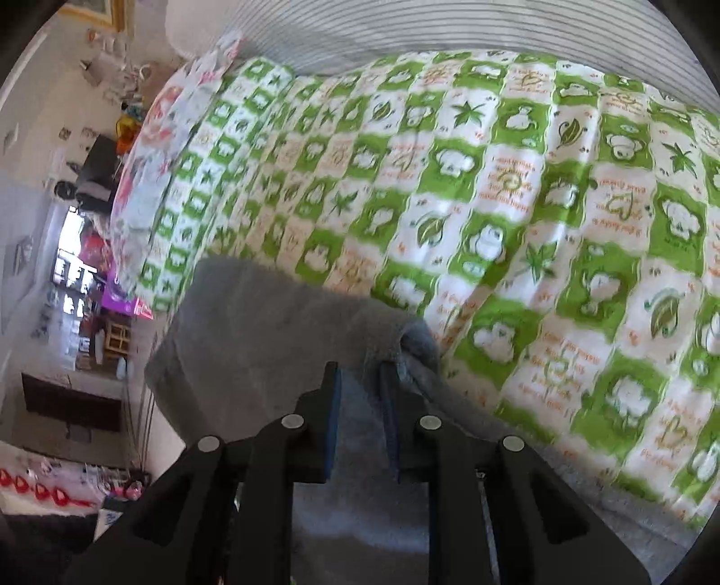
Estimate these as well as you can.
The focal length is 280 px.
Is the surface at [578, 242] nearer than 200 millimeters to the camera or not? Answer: yes
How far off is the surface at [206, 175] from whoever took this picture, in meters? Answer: approx. 0.347 meters
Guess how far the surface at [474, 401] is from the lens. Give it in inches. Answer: approx. 5.1 inches
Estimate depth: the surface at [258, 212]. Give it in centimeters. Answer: approx. 29.4 centimeters
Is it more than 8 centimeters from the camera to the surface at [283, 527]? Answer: no
